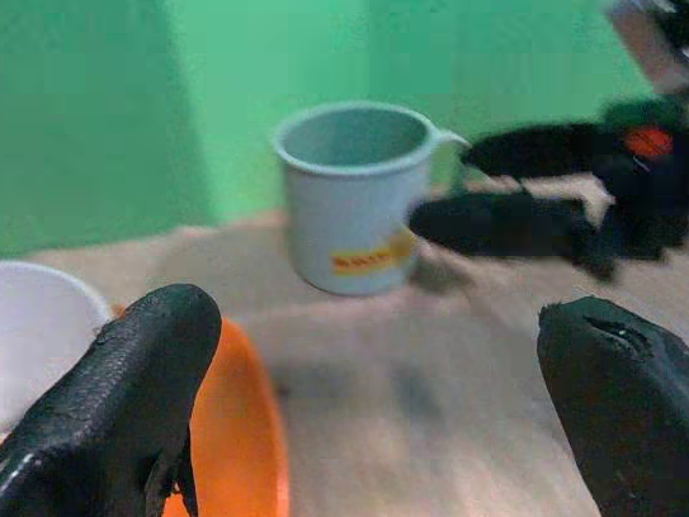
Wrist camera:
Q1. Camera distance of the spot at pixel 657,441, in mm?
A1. 66 millimeters

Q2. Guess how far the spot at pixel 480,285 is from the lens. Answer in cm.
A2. 29.9 centimeters

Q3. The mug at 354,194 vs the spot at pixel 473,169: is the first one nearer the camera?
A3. Yes

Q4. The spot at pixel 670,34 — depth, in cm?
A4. 15.8 centimeters

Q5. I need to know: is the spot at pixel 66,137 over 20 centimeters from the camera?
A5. Yes

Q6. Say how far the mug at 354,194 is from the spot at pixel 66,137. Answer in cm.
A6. 17.4 centimeters

